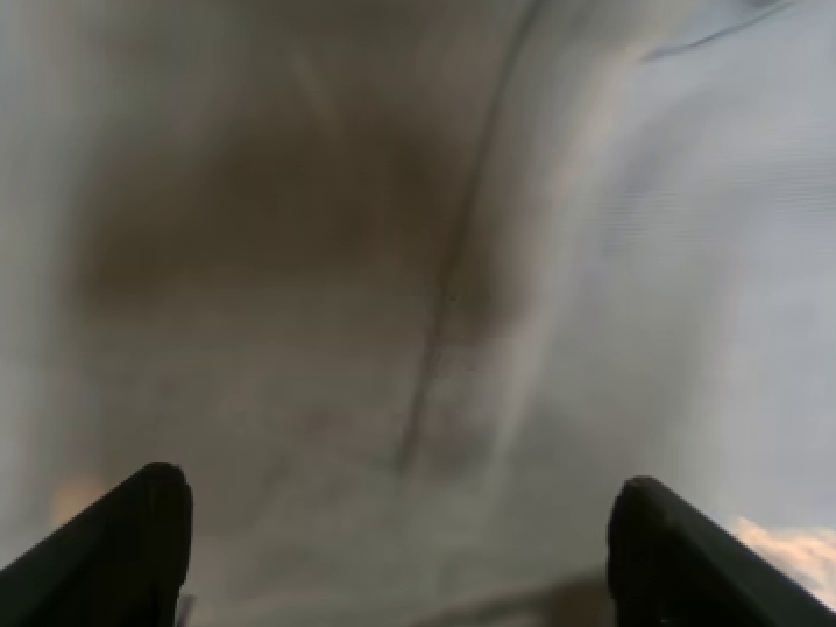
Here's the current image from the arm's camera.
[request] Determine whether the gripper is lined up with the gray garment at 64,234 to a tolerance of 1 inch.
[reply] No
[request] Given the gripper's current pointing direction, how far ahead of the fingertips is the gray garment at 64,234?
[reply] 1.8 inches forward.
